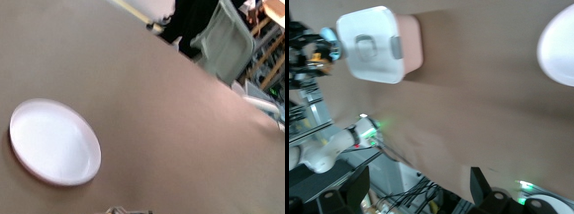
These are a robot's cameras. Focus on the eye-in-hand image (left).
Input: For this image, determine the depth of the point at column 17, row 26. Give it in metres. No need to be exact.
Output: about 0.92 metres
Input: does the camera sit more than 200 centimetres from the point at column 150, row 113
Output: no
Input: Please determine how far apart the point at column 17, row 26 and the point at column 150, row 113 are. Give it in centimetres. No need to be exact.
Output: about 41 centimetres
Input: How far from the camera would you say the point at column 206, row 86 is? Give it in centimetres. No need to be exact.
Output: about 136 centimetres
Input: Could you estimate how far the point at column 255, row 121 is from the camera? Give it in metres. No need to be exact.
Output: about 1.41 metres
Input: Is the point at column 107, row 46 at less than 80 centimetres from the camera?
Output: no
